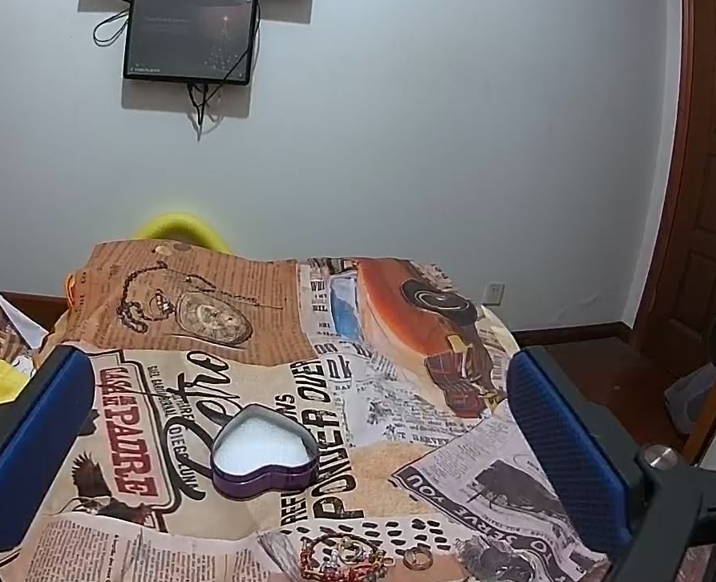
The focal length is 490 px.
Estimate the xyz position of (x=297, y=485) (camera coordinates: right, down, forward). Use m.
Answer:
(-0.053, 0.186, 0.442)

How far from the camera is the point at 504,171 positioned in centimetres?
179.0

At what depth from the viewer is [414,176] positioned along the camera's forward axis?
5.582ft

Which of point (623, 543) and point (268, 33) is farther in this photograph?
point (268, 33)

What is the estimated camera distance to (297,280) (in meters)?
1.01

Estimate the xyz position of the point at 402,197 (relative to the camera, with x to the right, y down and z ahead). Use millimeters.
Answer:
(161, -327, 1719)

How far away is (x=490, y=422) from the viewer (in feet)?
1.95

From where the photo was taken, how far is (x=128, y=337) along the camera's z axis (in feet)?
2.17

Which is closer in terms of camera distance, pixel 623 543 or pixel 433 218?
pixel 623 543

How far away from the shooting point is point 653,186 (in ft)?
6.68

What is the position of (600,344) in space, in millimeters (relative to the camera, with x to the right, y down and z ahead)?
(1193, 298, 2213)

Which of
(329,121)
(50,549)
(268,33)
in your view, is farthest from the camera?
(329,121)

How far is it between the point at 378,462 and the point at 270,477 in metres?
0.10

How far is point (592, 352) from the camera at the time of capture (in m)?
2.12

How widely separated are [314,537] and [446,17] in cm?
165.7

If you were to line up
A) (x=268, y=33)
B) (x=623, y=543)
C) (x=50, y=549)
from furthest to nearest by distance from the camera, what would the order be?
(x=268, y=33)
(x=50, y=549)
(x=623, y=543)

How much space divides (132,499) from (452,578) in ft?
0.89

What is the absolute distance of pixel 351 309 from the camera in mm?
952

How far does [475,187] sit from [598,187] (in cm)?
64.7

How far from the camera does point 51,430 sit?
0.277ft

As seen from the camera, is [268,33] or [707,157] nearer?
[268,33]

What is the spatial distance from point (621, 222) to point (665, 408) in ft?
2.91

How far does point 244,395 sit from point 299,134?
1160mm
